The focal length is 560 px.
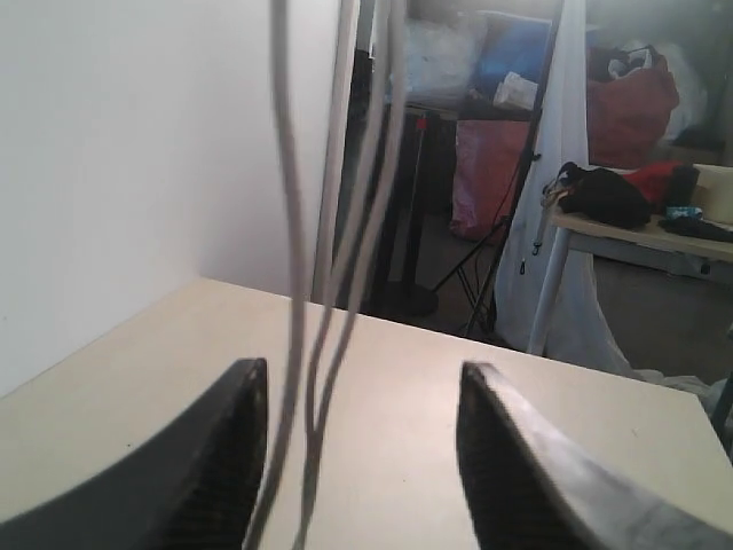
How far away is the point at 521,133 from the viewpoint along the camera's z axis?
11.001 ft

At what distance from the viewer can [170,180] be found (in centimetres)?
73.8

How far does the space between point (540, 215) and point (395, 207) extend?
66.5 centimetres

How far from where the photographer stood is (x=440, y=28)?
3.447 meters

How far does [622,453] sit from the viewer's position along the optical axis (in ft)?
1.904

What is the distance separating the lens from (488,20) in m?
3.381

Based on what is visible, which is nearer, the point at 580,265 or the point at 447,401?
the point at 447,401

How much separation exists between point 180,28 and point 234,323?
374 millimetres

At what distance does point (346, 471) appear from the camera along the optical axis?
19.91 inches

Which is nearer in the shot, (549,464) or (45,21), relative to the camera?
(549,464)

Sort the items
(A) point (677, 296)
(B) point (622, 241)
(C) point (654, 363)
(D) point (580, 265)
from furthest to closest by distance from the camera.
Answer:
(A) point (677, 296) → (C) point (654, 363) → (D) point (580, 265) → (B) point (622, 241)

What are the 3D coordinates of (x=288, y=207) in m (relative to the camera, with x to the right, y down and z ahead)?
(-0.154, -0.084, 1.136)

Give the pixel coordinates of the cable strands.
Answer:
[296, 229]

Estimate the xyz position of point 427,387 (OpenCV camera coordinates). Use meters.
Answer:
(0.073, 0.159, 0.648)

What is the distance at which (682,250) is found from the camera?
4.789 ft

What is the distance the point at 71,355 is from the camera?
62.2cm

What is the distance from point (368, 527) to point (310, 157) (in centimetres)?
88.3

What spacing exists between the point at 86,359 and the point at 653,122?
3.550 meters
